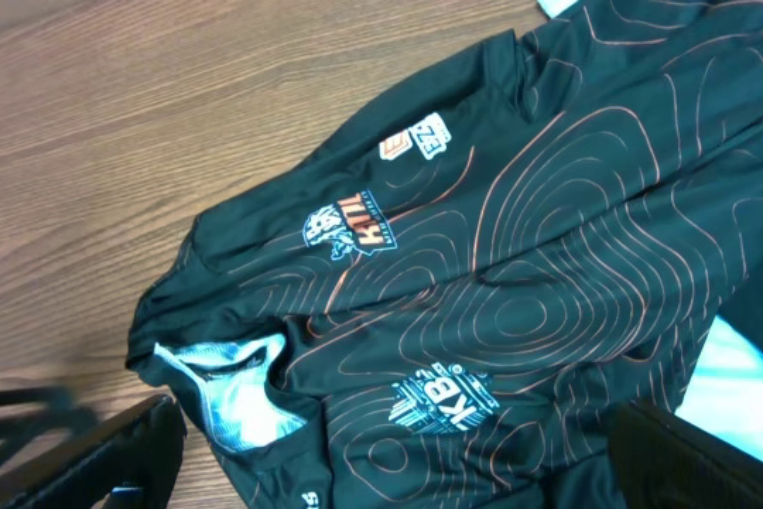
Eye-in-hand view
Input: Suppose the image is mirrored across its horizontal midline. Is the light-blue garment seen at (743, 403) then right or left of centre?
Output: right
Input: In which direction, left or right, would the light-blue garment seen at (743, 403) travel across the frame if it were taken away from the middle?
Output: right
